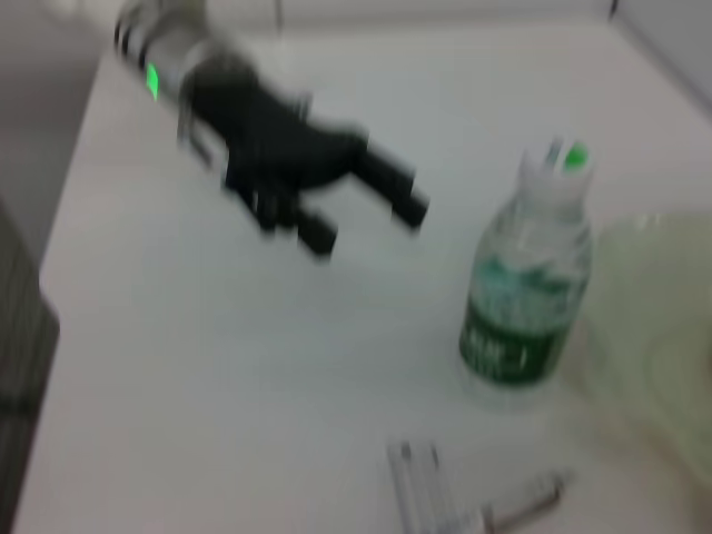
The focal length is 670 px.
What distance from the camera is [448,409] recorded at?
1.319 ft

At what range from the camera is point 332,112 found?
2.097ft

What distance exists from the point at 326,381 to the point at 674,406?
0.209m

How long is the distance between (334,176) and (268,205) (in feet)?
0.156

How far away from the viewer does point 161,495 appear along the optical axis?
0.363 meters

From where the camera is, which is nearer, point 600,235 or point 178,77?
point 178,77

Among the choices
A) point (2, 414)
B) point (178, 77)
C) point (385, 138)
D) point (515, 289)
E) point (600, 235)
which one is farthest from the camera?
point (2, 414)

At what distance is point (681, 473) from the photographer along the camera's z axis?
377mm

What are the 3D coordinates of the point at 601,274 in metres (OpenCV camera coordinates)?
(0.166, 0.004, 0.474)

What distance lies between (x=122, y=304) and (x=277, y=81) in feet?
1.033

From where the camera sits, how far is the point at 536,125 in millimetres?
625

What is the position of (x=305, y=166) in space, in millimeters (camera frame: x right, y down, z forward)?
(-32, -57, 373)

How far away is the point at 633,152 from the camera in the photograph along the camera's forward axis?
59.3 cm

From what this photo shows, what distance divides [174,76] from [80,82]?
0.471 m

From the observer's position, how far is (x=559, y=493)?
14.41 inches

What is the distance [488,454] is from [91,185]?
1.252 feet

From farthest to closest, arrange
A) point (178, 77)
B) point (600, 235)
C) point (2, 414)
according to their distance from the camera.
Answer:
point (2, 414)
point (600, 235)
point (178, 77)

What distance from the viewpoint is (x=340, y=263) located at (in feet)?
1.606

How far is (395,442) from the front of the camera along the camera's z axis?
38.6cm

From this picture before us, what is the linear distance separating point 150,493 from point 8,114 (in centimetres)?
65.5

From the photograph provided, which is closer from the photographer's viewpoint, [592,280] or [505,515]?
[505,515]

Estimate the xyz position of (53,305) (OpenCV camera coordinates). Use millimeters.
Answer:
(-208, 25, 457)

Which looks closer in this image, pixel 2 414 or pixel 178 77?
pixel 178 77
